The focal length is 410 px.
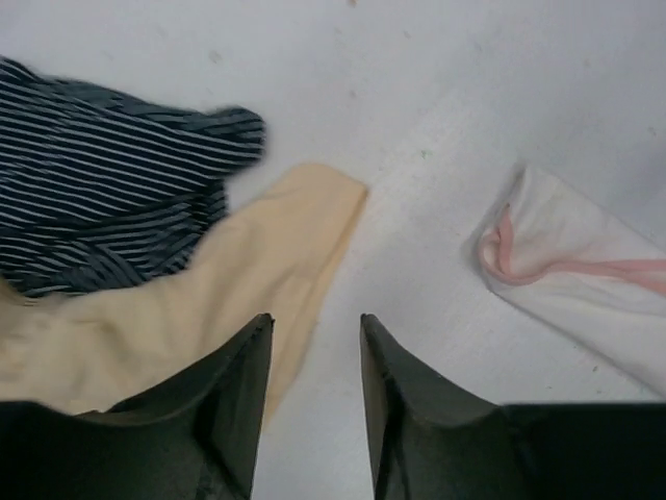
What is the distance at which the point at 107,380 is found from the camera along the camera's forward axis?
0.845ft

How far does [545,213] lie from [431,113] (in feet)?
0.35

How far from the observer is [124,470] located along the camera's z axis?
48 millimetres

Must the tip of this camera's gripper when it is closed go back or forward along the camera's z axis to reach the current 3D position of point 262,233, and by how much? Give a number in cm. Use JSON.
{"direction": "forward", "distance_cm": 12.6}

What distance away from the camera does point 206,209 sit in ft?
0.94

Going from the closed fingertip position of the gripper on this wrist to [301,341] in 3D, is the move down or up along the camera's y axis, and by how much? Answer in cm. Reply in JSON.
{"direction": "down", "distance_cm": 3.5}

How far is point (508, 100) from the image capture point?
0.29 m

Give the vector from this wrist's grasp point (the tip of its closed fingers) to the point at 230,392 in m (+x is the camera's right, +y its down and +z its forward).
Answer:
(-0.015, 0.005, -0.064)

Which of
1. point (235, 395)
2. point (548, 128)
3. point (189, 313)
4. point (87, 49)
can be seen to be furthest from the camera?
point (87, 49)

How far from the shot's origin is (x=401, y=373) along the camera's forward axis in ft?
0.30

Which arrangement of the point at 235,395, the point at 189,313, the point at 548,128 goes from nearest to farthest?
the point at 235,395 → the point at 189,313 → the point at 548,128

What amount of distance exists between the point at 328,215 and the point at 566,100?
7.37 inches

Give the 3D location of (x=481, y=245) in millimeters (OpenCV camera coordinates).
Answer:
(98, -6, 281)

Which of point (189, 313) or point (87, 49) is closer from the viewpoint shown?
point (189, 313)

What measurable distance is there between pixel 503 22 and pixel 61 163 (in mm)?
330

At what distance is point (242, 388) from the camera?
95 mm

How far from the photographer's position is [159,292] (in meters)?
0.26

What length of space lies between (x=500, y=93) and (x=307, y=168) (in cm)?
14.7

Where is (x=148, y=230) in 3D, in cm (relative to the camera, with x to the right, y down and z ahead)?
(-13.4, -1.6, 28.2)

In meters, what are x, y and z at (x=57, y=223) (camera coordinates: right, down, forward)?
(-0.198, -0.021, 0.281)

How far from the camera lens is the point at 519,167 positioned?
0.28 meters

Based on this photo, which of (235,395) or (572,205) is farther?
(572,205)

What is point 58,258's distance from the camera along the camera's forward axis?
282mm

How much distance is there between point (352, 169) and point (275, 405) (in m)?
0.17

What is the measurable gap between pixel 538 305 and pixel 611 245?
0.07 meters

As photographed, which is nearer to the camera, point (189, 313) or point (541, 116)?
point (189, 313)

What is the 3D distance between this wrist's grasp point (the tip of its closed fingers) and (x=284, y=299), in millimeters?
128
